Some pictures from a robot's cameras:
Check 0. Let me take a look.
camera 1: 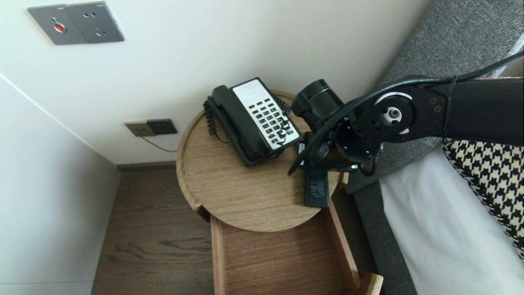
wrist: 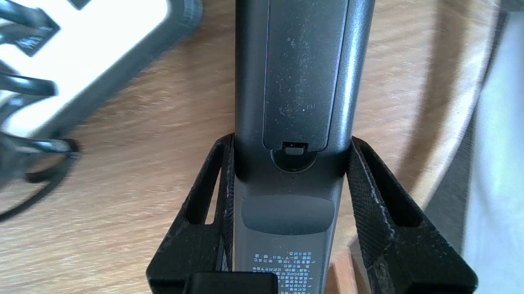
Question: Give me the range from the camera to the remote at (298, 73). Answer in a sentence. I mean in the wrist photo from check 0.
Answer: I'd say 9.0 cm.

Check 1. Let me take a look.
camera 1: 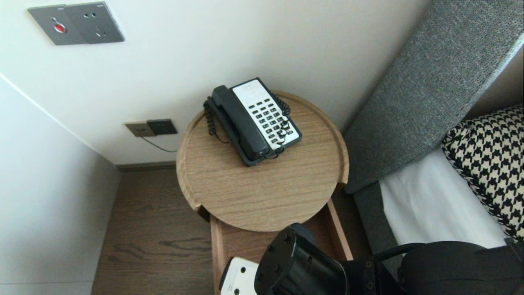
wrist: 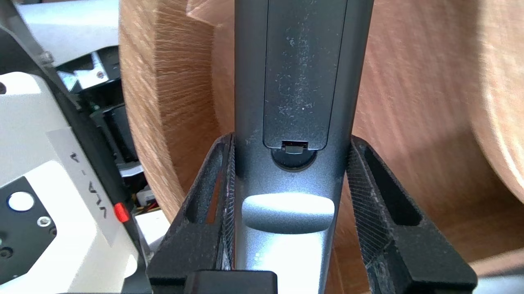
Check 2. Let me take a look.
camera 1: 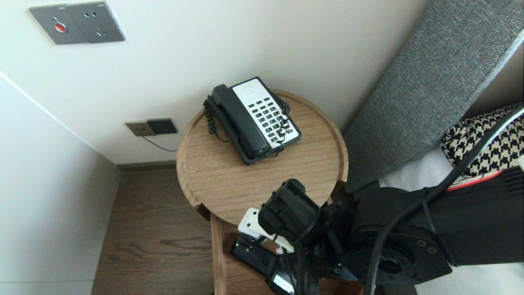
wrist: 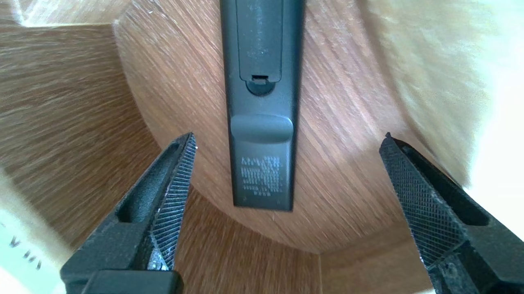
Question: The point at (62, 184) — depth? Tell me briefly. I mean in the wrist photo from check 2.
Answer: 13.8 cm.

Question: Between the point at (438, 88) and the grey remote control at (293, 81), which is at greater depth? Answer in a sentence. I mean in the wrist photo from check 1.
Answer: The point at (438, 88) is the farther one.

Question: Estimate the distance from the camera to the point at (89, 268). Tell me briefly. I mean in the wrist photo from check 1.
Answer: About 19.1 cm from the camera.

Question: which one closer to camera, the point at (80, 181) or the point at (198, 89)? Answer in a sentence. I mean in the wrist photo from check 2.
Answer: The point at (80, 181) is nearer.

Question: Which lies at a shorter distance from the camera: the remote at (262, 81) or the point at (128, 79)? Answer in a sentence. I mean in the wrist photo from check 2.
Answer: The closer one is the remote at (262, 81).

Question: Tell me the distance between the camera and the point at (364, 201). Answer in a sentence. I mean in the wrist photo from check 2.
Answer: It's 21.7 cm away.

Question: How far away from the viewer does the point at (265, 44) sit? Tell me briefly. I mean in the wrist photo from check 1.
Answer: Around 8.7 cm.

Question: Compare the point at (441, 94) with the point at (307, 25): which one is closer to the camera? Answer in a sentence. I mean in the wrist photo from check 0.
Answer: The point at (307, 25) is nearer.

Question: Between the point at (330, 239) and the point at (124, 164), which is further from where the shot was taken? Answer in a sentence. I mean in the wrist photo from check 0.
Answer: The point at (124, 164) is farther.

